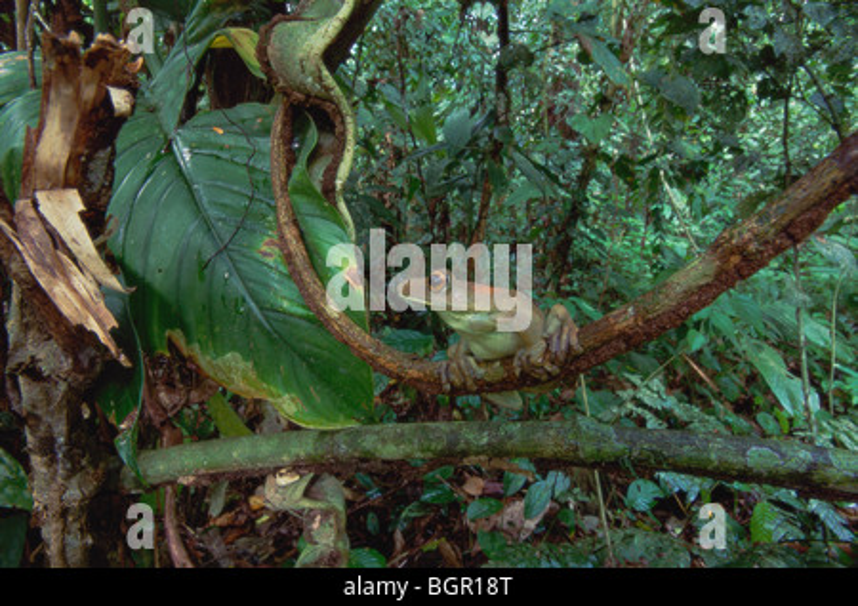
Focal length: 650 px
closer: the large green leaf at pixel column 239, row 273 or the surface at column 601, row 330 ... the surface at column 601, row 330
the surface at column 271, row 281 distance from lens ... 47.8 cm
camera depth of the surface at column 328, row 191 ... 48.4 cm
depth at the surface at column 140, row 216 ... 49.7 cm
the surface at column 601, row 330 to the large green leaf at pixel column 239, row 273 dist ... 26.6 cm
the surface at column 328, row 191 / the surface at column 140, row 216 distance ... 14.9 cm
